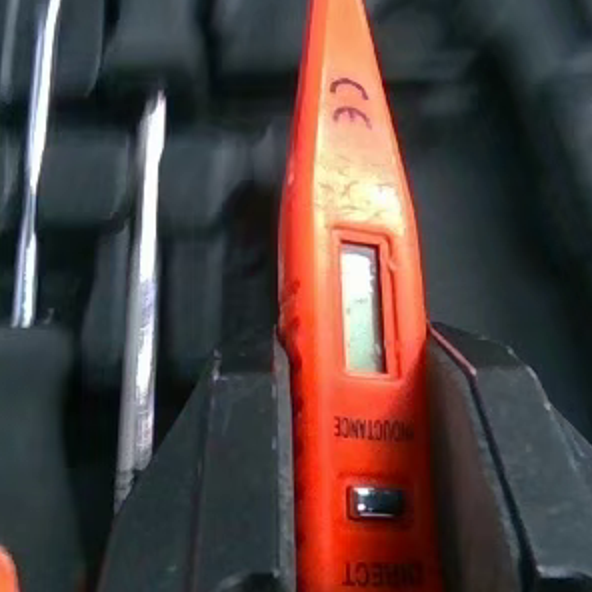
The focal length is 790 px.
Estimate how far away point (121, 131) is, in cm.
15.5
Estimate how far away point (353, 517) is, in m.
0.080
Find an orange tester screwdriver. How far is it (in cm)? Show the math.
Pixel: (351, 229)
Edges: (281, 337), (429, 331)
Apparent span = sqrt((429 - 281)**2 + (337 - 331)**2) = 148 px
Actual span ~ 1.7 cm
Depth = focal length * actual span / apparent span = 790 * 1.7 / 148 = 9.1 cm
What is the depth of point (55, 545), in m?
0.111
